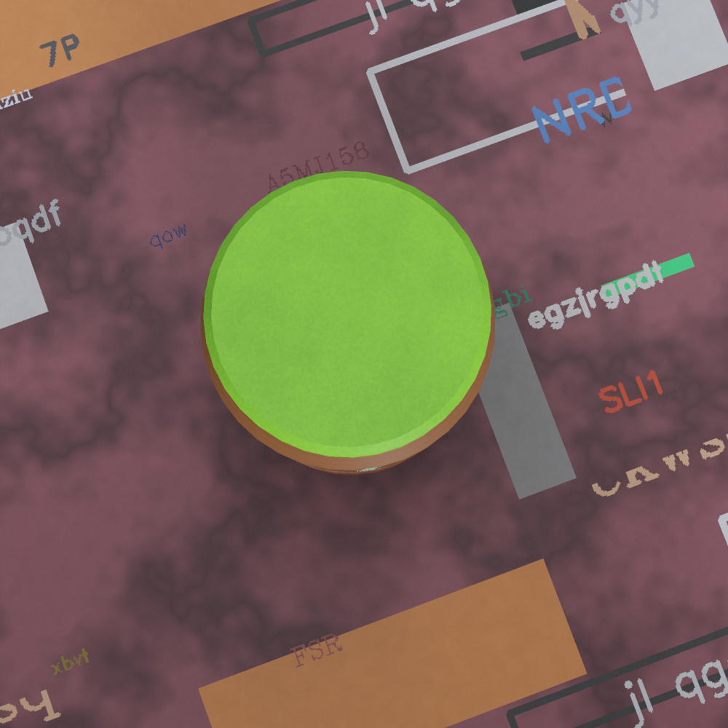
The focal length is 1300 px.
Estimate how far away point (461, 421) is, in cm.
42.3
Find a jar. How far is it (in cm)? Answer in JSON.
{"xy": [347, 322], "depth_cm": 29.3}
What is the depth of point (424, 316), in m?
0.293
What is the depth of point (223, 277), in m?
0.294
